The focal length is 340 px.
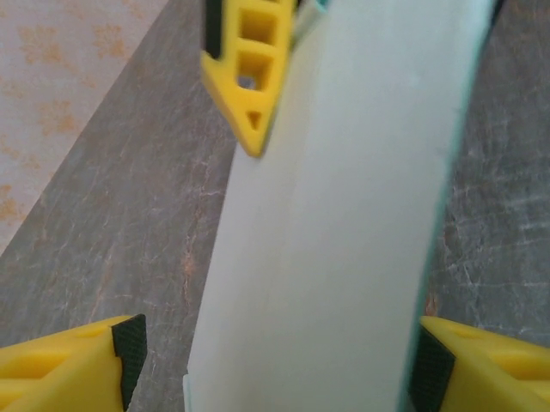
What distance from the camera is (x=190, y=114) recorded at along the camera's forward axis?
35.6cm

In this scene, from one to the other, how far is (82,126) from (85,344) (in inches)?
20.28

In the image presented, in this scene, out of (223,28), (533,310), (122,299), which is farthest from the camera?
(122,299)

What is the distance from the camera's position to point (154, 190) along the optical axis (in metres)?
0.325

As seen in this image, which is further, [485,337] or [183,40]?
[183,40]

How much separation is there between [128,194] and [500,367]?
0.341 m

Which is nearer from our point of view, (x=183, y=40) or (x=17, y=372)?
(x=17, y=372)

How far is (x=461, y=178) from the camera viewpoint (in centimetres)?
17.9

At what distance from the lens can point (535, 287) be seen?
0.464ft

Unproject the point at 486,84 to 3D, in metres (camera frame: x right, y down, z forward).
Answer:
(0.126, -0.071, 0.195)

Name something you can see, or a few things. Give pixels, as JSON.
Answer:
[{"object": "paper box", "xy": [344, 223]}]

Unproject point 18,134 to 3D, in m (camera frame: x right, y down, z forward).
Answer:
(-0.337, -0.097, 0.447)

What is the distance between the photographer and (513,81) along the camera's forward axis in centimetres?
18.8

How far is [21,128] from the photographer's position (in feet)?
1.470

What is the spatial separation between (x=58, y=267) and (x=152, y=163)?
0.490ft

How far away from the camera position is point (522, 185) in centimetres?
16.2

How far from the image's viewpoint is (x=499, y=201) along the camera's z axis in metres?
0.164

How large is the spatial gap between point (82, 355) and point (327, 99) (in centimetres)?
7.5
